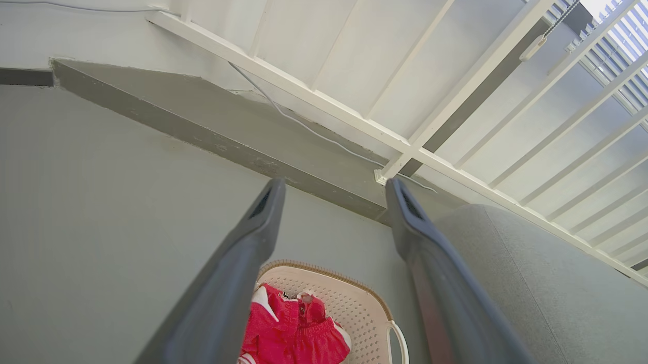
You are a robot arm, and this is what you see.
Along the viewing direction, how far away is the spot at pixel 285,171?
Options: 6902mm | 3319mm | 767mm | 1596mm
767mm
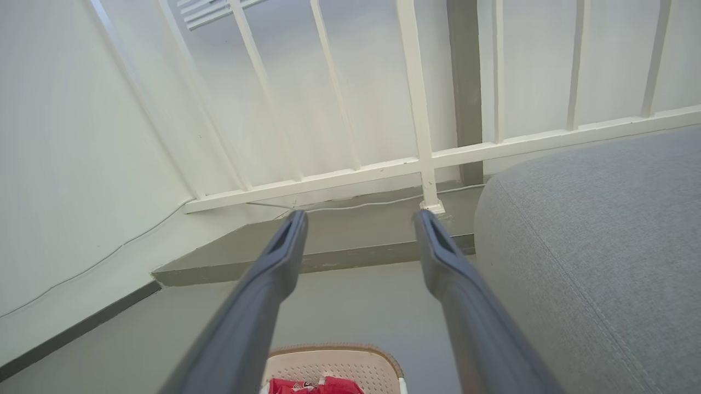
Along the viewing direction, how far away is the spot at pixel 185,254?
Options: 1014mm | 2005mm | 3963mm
1014mm
